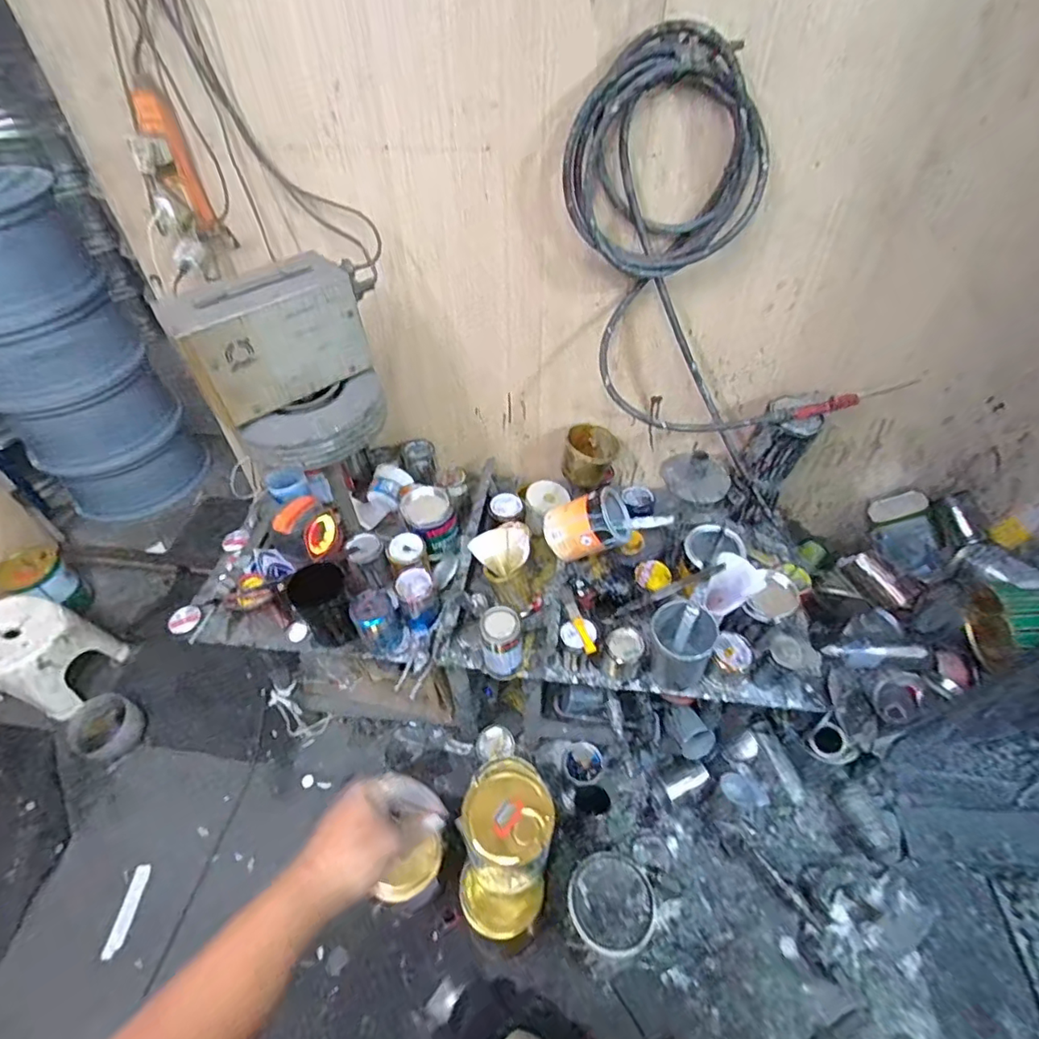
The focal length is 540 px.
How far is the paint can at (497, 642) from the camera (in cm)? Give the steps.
Edges: (498, 605), (505, 679)
Physical size ≈ 13.0 cm
Size in the image = √((505 − 498)² + (679 − 605)²) = 74 px
Depth = focal length × physical size ÷ size in the image = 540 × 13.0 ÷ 74 = 94.9 cm
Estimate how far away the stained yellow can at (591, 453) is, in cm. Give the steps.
Edges: (587, 423), (587, 491)
Physical size ≈ 15.0 cm
Size in the image = 491 − 423 = 68 px
Depth = focal length × physical size ÷ size in the image = 540 × 15.0 ÷ 68 = 119.1 cm
